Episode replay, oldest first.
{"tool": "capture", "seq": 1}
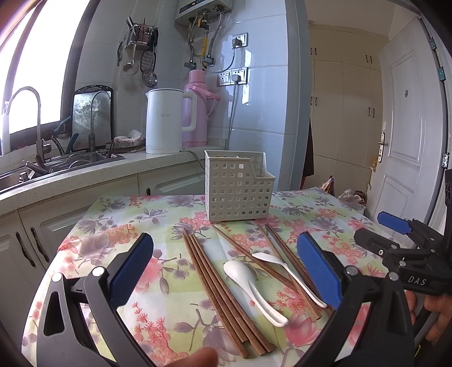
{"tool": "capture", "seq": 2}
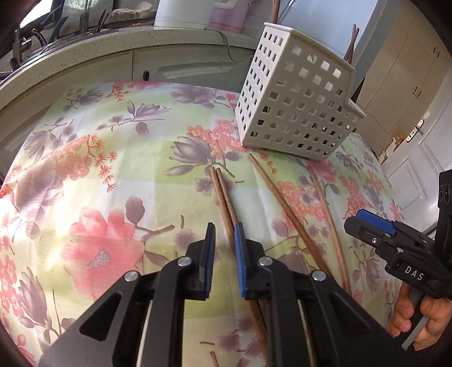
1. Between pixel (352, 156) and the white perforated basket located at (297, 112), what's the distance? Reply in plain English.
The distance is about 257 mm.
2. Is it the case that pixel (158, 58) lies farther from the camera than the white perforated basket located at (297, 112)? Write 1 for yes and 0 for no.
1
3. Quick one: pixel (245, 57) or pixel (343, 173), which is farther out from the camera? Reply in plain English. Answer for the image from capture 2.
Pixel (245, 57) is more distant.
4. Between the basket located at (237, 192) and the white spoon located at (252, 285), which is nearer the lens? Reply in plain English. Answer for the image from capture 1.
I'd say the white spoon.
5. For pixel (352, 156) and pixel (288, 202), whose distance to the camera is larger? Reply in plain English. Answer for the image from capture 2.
It would be pixel (352, 156).
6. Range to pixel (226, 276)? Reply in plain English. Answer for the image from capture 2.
Around 122 mm.
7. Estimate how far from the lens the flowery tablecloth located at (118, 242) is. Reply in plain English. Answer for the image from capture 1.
Depth: 280 mm.
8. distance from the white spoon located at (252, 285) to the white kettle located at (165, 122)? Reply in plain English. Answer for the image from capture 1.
Straight line: 579 mm.
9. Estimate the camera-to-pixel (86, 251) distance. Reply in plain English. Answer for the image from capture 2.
Somewhere near 98 mm.
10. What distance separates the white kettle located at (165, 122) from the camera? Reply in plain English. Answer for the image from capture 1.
578 mm or so.
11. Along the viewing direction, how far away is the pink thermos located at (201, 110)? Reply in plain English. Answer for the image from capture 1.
770 mm from the camera.
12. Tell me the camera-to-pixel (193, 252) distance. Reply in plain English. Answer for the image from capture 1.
Somewhere near 282 mm.
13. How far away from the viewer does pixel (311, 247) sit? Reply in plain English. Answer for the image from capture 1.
Somewhere near 91 mm.
